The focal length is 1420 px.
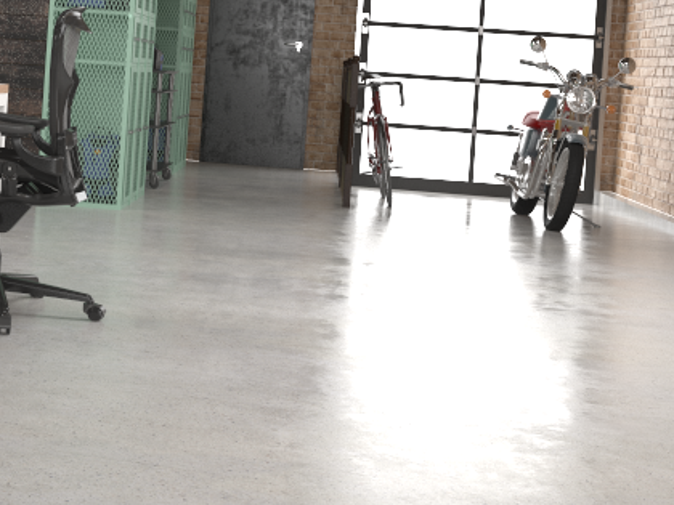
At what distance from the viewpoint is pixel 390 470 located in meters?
3.43

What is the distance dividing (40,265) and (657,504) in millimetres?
3386

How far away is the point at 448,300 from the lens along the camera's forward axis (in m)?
6.13

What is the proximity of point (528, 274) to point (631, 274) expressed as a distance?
65 centimetres

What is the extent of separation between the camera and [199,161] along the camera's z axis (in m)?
13.6

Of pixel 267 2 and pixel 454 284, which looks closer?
pixel 454 284

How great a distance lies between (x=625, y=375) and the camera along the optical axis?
191 inches

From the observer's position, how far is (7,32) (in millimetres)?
8446

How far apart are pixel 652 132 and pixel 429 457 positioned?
9028 mm

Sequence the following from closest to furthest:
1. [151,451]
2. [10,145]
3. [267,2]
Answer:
[151,451], [10,145], [267,2]

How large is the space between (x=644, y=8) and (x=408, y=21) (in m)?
2.14

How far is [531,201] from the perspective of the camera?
437 inches

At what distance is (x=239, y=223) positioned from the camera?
27.6 feet

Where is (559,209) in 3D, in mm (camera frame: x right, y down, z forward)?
(1438, -298, 9616)

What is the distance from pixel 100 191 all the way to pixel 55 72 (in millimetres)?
4157

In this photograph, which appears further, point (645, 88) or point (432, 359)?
point (645, 88)

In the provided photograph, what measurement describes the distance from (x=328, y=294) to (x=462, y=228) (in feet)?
11.5

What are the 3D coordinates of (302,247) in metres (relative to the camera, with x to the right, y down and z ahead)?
(-0.18, -0.03, 7.51)

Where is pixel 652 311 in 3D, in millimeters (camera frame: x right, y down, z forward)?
(1316, 235, 6325)

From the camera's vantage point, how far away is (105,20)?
8810mm

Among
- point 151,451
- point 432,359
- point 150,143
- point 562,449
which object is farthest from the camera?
point 150,143

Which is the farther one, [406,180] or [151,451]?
[406,180]

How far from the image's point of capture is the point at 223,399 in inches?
156
